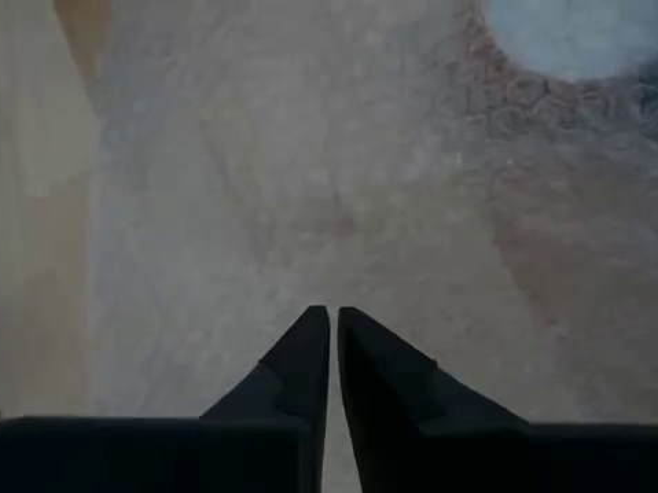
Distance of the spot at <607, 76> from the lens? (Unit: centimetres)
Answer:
Approximately 16.5 cm.
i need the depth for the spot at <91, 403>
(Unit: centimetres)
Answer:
Approximately 18.1 cm.
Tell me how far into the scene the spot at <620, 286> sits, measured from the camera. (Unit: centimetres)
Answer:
Approximately 16.3 cm.
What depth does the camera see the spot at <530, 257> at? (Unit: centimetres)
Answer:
Approximately 16.7 cm.
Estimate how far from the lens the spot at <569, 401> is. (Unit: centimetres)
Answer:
Approximately 16.0 cm.
